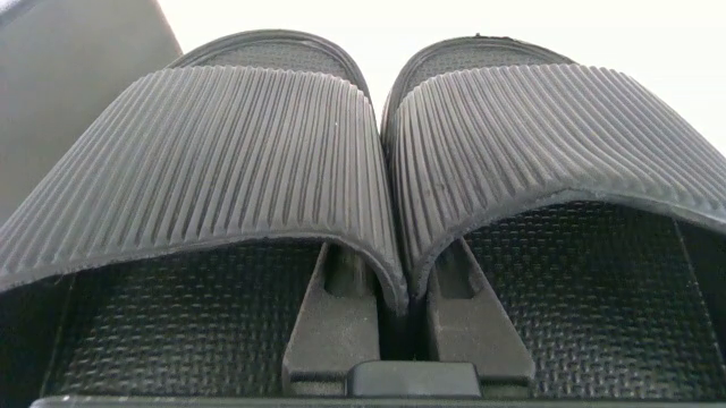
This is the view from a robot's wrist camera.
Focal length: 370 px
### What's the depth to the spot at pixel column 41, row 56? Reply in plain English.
373 mm.

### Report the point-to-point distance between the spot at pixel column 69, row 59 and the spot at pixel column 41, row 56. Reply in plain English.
My estimate is 28 mm.

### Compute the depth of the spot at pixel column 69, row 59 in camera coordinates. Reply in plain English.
The camera is 398 mm from the spot at pixel column 69, row 59.

